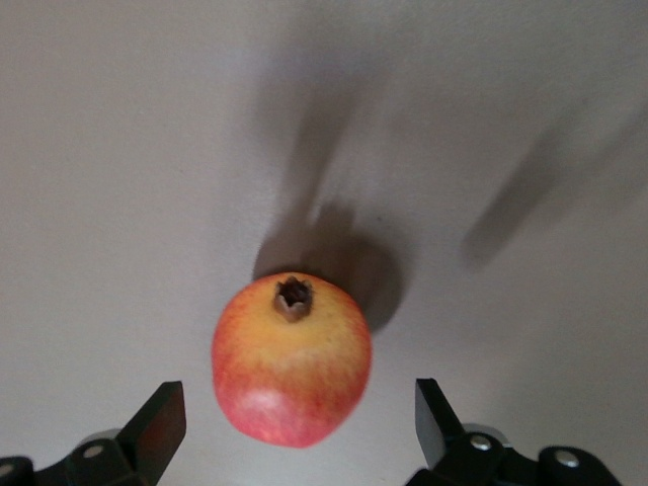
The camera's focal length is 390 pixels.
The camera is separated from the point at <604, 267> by 0.165m.
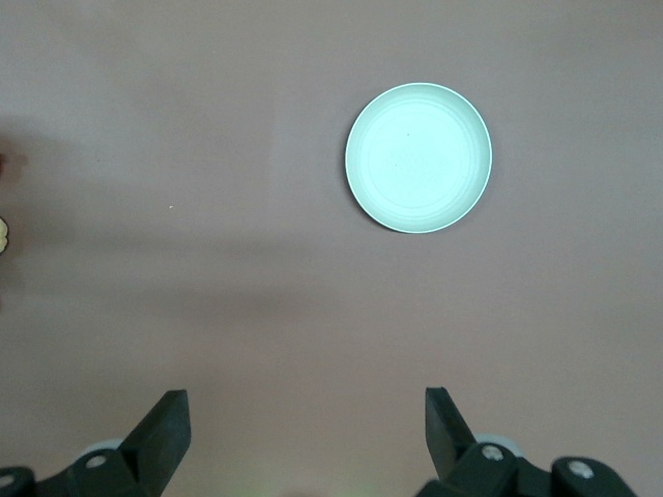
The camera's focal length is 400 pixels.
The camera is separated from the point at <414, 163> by 0.627m.
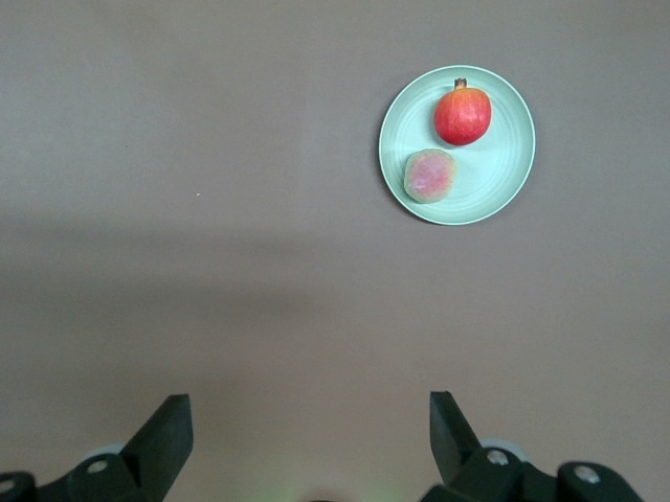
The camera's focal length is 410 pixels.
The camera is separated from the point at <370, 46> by 0.583m.
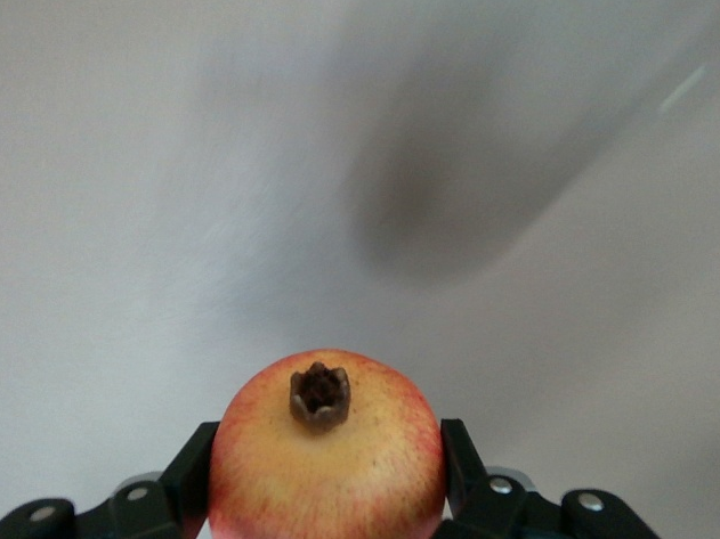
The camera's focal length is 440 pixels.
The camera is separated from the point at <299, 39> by 0.181m.
